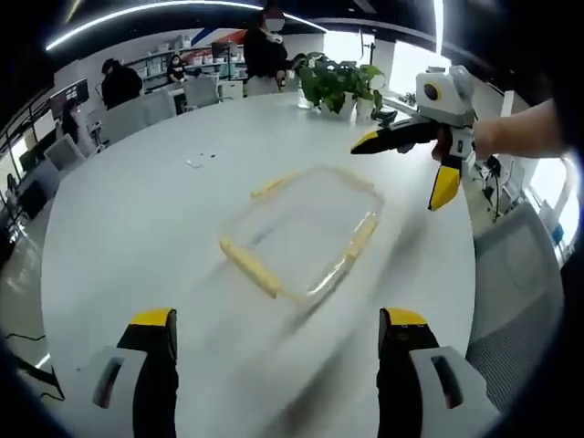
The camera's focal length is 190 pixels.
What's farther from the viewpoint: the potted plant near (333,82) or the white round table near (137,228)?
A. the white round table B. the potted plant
B
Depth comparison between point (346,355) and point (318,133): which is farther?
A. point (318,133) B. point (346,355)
A
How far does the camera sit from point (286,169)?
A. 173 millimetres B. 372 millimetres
B
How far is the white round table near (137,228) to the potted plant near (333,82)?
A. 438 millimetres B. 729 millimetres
B
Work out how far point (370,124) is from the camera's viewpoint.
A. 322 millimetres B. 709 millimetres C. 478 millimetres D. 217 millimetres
B
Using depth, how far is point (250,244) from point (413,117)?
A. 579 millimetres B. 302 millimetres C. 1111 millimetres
B
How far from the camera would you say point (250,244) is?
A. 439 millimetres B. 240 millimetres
B
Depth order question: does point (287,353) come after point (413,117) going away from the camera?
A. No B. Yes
A
